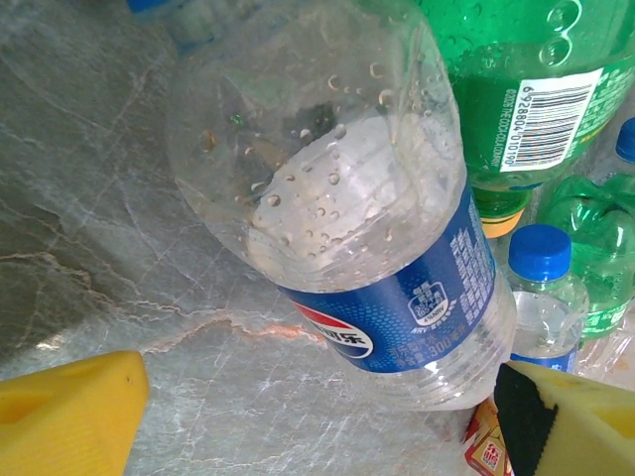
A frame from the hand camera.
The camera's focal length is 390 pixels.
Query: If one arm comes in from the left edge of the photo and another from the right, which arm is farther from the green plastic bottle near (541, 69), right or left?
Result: left
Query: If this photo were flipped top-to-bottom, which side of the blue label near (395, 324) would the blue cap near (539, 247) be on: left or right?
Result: right
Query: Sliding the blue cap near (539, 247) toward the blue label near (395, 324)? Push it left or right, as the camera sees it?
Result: left
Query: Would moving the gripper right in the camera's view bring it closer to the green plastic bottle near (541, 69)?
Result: yes
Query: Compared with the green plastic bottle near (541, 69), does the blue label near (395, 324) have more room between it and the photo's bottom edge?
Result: no
